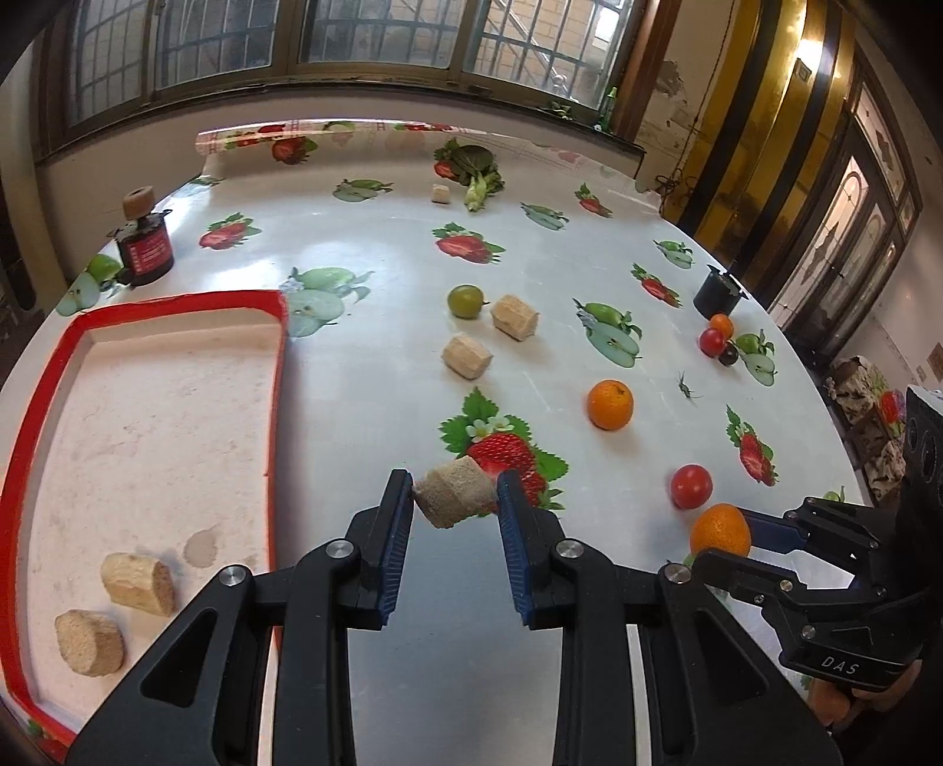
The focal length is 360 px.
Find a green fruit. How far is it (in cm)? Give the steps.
Pixel: (466, 301)
Opposite edges: (447, 302), (485, 302)
Size in pixels = 485 − 447 = 38 px
True size ≈ 2.9 cm
Distance = focal length × true size / size in pixels = 360 × 2.9 / 38 = 27.5 cm
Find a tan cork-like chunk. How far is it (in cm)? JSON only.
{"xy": [452, 492], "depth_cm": 11.3}
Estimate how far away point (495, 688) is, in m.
0.12
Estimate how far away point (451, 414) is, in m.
0.22
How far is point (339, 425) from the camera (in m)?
0.20
